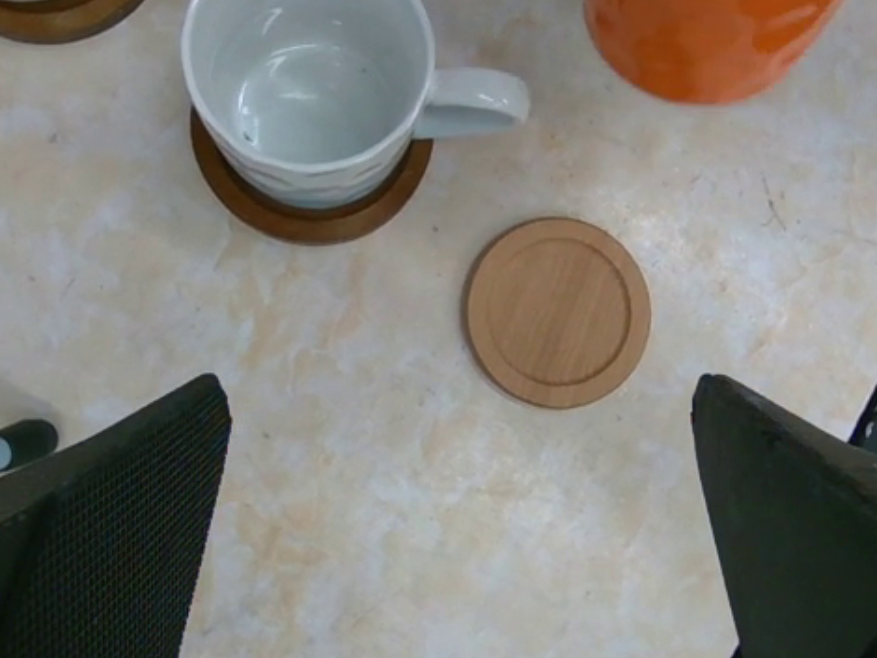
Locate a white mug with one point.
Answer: column 308, row 69
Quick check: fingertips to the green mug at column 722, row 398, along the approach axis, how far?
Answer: I can't tell, because I don't see any green mug.
